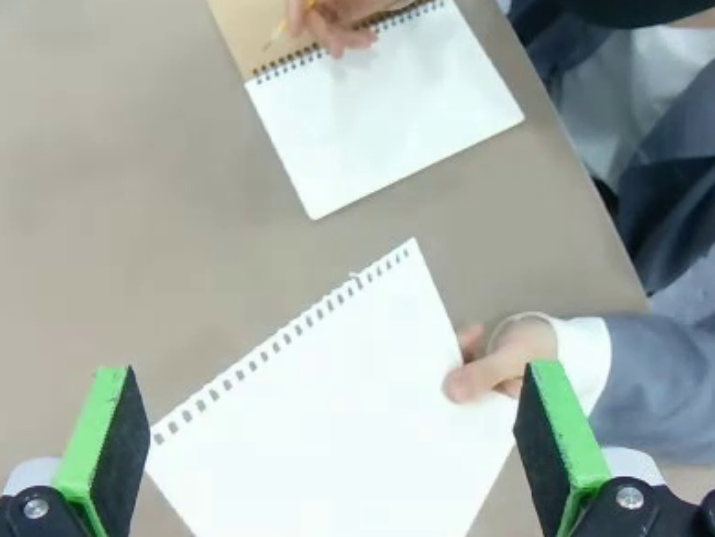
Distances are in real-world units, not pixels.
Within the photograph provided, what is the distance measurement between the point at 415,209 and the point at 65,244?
1.000 feet

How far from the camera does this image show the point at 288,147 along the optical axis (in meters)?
0.559

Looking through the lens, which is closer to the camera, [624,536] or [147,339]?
[624,536]

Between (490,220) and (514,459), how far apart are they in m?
0.198

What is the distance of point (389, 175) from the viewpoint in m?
0.555

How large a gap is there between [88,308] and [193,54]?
246 mm

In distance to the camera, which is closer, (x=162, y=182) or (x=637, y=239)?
(x=162, y=182)

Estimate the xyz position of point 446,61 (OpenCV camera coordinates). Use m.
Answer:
(0.079, -0.185, 0.574)

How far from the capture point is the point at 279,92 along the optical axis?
1.861ft

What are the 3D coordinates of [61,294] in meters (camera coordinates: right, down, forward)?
(-0.255, 0.025, 0.537)

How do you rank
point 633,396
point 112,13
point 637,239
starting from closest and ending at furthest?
1. point 633,396
2. point 112,13
3. point 637,239

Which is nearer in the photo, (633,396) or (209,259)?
(633,396)

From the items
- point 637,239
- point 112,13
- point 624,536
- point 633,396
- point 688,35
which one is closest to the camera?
point 624,536

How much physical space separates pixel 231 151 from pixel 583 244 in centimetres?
31.2

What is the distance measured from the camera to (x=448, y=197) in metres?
0.553

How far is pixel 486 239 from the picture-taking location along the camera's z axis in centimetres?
54.6

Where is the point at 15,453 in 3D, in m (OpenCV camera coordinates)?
(-0.296, 0.164, 0.511)

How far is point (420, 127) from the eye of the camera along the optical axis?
0.563 metres

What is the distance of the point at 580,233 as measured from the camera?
1.798 feet

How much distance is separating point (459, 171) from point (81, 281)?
0.337 metres

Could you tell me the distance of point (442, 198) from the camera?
553 mm

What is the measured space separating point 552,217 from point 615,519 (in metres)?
0.486

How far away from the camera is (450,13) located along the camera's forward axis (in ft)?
1.908
